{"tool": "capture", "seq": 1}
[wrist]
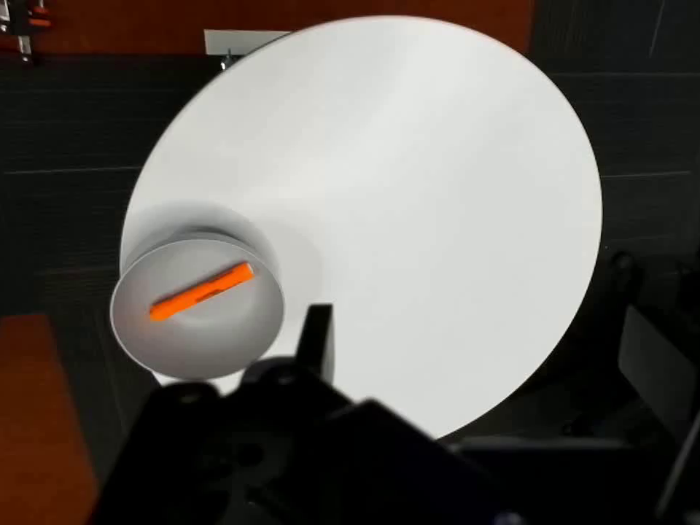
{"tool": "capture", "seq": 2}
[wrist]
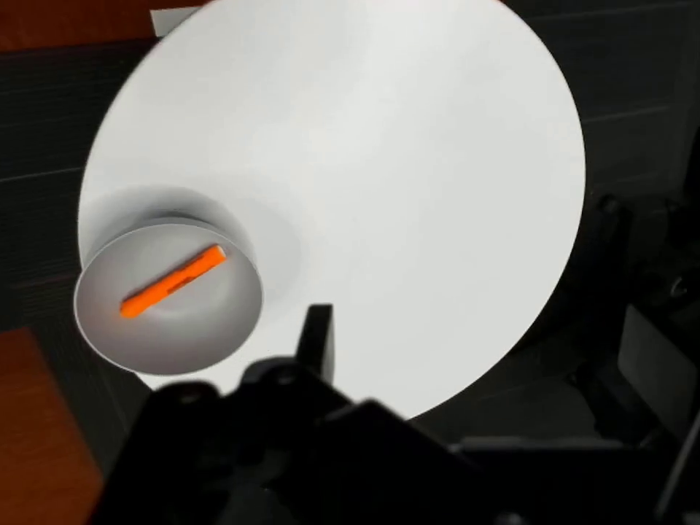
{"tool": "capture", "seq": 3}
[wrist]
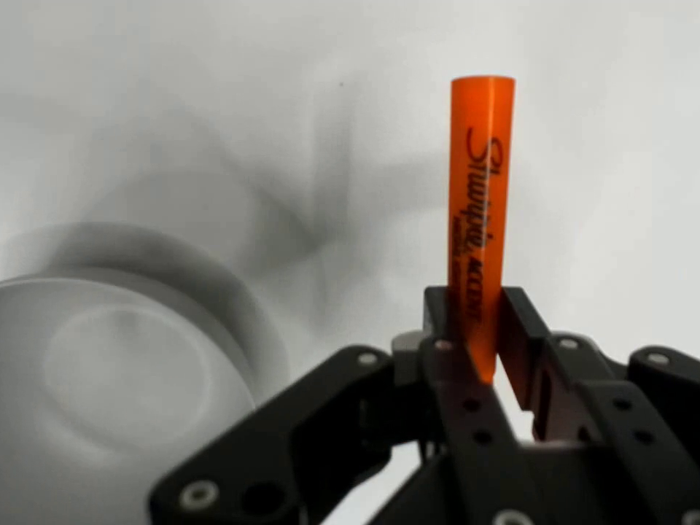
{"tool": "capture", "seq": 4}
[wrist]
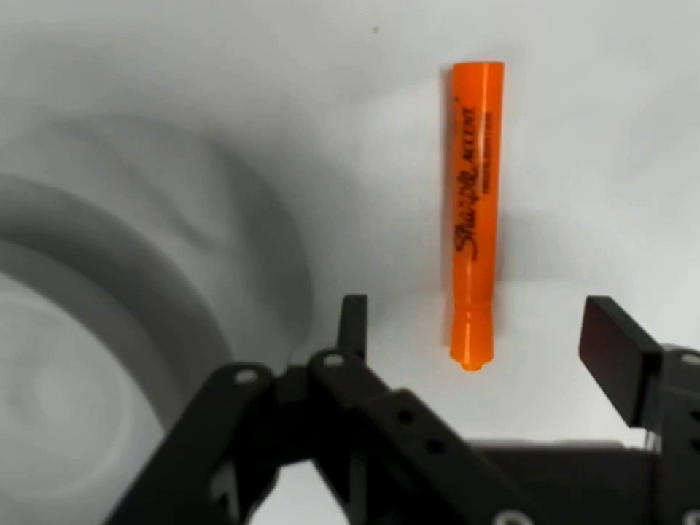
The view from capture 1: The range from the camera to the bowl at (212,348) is 24.4 inches.
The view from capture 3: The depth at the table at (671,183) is 11.7 inches.
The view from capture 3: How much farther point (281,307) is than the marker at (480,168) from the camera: 6.6 inches.
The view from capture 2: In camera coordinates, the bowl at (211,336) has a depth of 23.1 inches.
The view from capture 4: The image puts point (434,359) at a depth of 9.0 inches.
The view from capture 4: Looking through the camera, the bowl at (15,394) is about 8.7 inches away.
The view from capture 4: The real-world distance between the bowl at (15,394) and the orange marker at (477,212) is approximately 7.7 inches.
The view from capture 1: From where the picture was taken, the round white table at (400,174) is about 23.9 inches away.
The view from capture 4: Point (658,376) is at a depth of 4.8 inches.
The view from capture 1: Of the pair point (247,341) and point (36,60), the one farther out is point (36,60).
